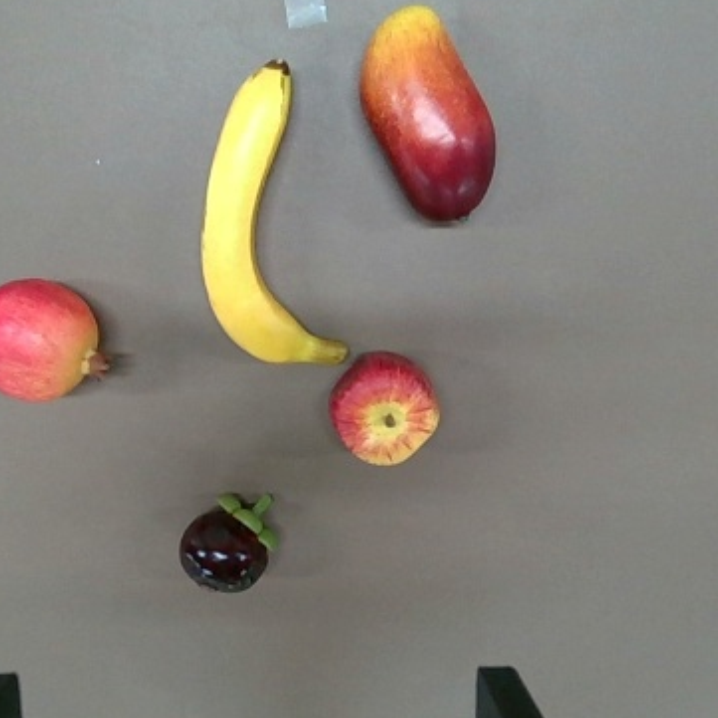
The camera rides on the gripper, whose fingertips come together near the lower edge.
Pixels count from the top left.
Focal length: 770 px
To center the red-yellow mango on the tool axis, the gripper moves 3.1 inches to the right and 7.7 inches up.
Only counting the approach direction, the small red apple is forward of the fingertip plane by 12.2 inches.
In the pointing direction, the distance still to close between the jaws and the red-yellow mango is 11.0 inches.
Measured from the fingertips, the dark mangosteen is 14.2 inches away.
Seen from the gripper's frame, the fingertips reach the curved yellow banana by moving 1.0 inches to the left, 5.3 inches up and 12.5 inches forward.
The along-axis distance from the fingertips to the red-orange round fruit works out to 12.0 inches.
